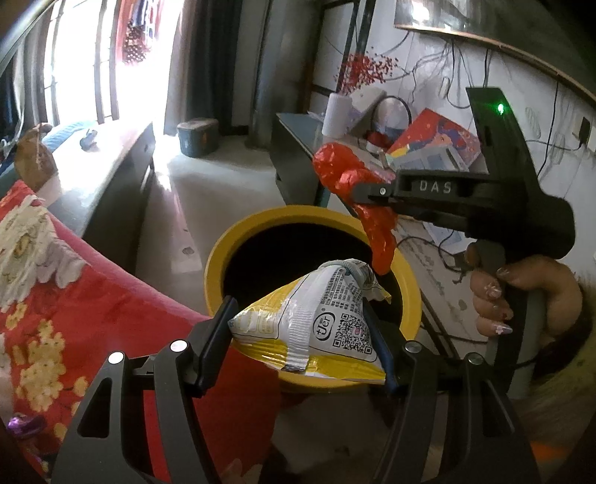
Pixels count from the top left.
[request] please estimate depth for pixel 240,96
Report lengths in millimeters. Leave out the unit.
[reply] 1581
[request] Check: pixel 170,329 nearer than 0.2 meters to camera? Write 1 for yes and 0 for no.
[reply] 1
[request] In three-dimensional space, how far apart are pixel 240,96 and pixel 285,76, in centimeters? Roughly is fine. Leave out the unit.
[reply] 47
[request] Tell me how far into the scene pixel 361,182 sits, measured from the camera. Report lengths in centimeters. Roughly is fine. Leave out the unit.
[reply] 19
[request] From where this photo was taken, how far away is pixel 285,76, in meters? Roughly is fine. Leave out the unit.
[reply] 1.32
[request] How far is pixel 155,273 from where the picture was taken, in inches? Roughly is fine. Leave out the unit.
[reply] 31
